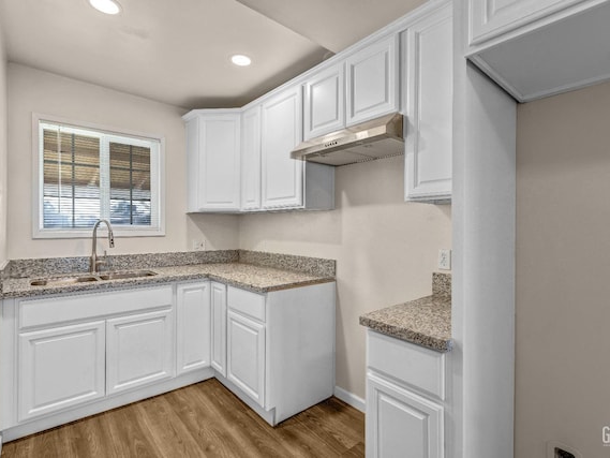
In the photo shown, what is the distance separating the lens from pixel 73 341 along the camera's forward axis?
84.2 inches

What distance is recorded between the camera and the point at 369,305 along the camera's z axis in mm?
2283

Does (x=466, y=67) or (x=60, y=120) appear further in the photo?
(x=60, y=120)

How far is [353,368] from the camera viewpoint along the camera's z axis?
2.39 meters

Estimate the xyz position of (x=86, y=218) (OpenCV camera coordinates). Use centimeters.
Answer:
(-187, -9, 279)

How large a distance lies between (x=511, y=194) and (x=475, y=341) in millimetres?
677

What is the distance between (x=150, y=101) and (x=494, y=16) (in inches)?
115

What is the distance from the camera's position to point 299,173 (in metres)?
2.35

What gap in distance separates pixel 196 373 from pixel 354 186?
2.01m

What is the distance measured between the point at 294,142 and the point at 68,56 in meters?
1.72

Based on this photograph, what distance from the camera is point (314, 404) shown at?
2395mm

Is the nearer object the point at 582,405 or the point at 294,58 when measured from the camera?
the point at 582,405

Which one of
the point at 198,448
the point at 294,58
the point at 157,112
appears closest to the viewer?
the point at 198,448

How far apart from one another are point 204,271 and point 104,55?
176 cm

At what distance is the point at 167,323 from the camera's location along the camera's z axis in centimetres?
254

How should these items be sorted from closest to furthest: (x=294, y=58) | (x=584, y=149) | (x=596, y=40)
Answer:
(x=596, y=40)
(x=584, y=149)
(x=294, y=58)

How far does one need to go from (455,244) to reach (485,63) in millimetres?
660

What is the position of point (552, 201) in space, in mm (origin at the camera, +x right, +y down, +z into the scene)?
(1040, -117, 1393)

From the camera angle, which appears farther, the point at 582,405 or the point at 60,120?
the point at 60,120

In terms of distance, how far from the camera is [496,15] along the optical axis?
105 centimetres

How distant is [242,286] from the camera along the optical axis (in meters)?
2.35

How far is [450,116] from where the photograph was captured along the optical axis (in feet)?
4.92

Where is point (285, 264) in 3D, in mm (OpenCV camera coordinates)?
(-173, 315, 2922)
